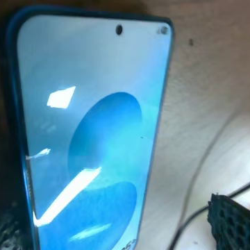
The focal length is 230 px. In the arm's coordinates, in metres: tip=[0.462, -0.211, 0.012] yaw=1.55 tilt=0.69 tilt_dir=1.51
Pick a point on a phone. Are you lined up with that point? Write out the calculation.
Phone: pixel (91, 139)
Where the gripper would land if lowered vertically: (102, 185)
Error right in the picture ≈ -0.006 m
Error up in the picture ≈ 0.028 m
Picture right, in the arm's axes = (cos(yaw), sin(yaw)) = (cos(1.55), sin(1.55)) = (0.021, 1.000)
Picture up, in the arm's axes = (-sin(yaw), cos(yaw)) = (-1.000, 0.021)
Move = error right × picture right + error up × picture up = -0.006 × (0.021, 1.000) + 0.028 × (-1.000, 0.021) = (-0.028, -0.005) m
New position = tip + move = (0.462, -0.211) + (-0.028, -0.005) = (0.434, -0.216) m
Distance to move = √((-0.028)² + (-0.005)²) = 0.028 m
Lined up (within 0.02 m)? 0.028 ≥ 0.02, so no
